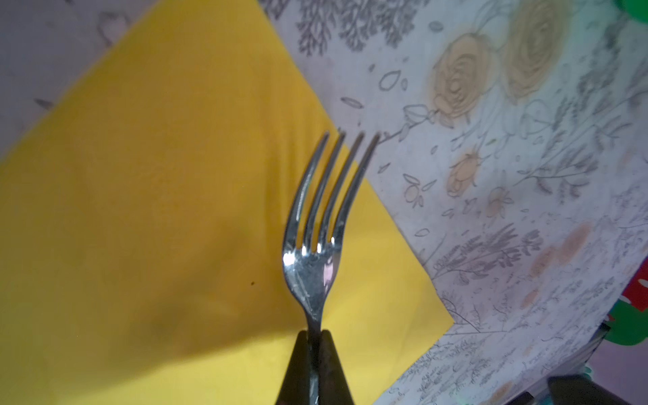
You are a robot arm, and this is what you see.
From the camera's viewpoint, the farther of point column 553, row 51 and point column 431, row 361 is point column 431, row 361.
A straight line from point column 208, row 347 to point column 373, row 63 would be 11.0 centimeters long.
In this photo, of point column 517, row 156 and point column 208, row 347, the more distant one is point column 517, row 156.
From where the picture was taken, point column 456, row 317 is about 15.9 centimeters away.
The distance from the camera to point column 264, row 150 comes out to 6.8 centimeters.
The distance from point column 517, row 156 to point column 431, row 361 is 14.4 centimeters.
